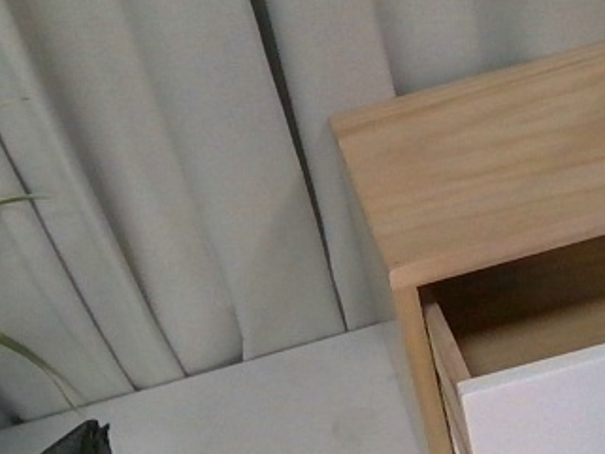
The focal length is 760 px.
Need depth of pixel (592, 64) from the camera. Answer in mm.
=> I'd estimate 533 millimeters.
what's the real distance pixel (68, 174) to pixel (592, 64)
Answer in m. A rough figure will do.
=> I get 0.39 meters.
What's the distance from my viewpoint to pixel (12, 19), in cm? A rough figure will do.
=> Roughly 52 centimeters from the viewpoint.
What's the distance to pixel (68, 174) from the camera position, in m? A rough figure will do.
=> Roughly 0.57 meters from the viewpoint.
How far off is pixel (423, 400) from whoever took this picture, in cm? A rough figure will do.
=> 36 centimeters from the camera.
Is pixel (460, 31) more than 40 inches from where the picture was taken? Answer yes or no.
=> no
